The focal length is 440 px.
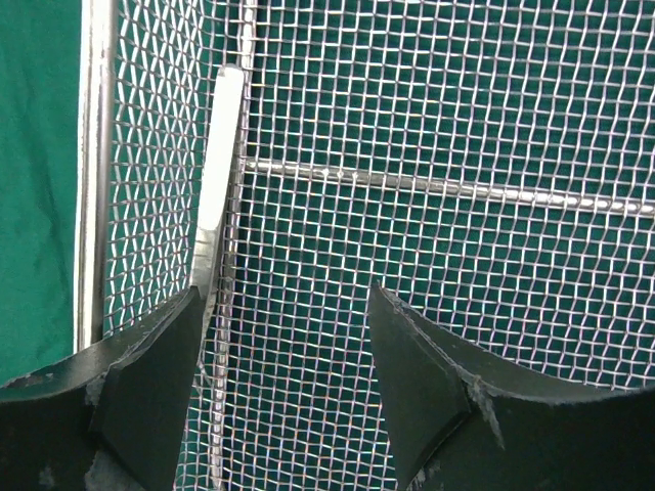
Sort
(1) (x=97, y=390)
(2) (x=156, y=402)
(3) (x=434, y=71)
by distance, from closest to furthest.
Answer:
(1) (x=97, y=390), (2) (x=156, y=402), (3) (x=434, y=71)

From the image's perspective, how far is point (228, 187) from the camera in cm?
16.0

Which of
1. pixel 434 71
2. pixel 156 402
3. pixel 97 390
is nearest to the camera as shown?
pixel 97 390

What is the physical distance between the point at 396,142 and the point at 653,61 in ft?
0.274

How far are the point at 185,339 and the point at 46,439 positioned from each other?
7.0 centimetres

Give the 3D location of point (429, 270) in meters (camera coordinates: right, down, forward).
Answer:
(0.037, 0.009, 0.166)

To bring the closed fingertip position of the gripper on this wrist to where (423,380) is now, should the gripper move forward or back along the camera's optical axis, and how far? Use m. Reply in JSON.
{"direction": "back", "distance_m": 0.058}

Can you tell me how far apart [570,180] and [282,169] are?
99 mm

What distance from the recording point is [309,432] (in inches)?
7.02

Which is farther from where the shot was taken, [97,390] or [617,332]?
[617,332]

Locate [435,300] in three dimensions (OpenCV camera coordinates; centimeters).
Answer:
(3.9, 2.0, 16.8)

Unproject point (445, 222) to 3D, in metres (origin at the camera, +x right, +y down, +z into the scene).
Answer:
(0.042, -0.008, 0.162)

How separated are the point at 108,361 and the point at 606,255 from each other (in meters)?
0.162

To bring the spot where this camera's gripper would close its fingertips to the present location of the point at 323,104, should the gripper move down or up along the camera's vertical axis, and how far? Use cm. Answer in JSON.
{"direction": "up", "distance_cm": 6.7}

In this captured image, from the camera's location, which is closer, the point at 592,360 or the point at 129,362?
the point at 129,362

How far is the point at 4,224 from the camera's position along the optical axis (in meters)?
0.168

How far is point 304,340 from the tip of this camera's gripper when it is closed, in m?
0.031

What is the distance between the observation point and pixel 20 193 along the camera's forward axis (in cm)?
16.5

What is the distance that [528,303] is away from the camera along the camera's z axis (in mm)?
166

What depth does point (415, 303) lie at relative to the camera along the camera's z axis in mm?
168

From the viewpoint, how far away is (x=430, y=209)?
161mm

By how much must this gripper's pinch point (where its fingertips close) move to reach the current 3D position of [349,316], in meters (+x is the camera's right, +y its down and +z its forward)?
(0.023, 0.010, 0.020)

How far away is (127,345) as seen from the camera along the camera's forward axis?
0.091 m

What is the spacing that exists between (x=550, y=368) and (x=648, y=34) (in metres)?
0.116

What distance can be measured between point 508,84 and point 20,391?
158 mm

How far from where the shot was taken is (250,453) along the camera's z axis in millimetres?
182

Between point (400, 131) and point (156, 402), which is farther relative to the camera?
point (400, 131)
